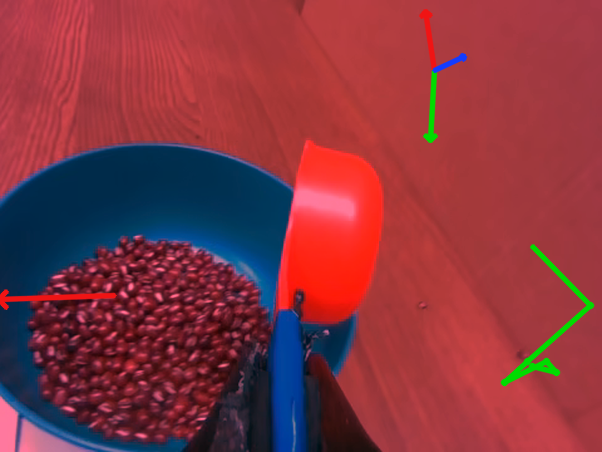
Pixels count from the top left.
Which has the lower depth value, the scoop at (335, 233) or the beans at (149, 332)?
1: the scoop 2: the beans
1
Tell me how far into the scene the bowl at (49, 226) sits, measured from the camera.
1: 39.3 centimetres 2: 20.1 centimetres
2
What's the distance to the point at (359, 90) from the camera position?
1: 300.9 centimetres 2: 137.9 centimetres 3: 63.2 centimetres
3
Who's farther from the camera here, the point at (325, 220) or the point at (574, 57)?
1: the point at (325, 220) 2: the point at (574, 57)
2
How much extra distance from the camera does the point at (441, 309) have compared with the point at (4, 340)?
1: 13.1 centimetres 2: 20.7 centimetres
2
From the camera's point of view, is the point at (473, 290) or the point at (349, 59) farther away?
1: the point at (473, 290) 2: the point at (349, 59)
2
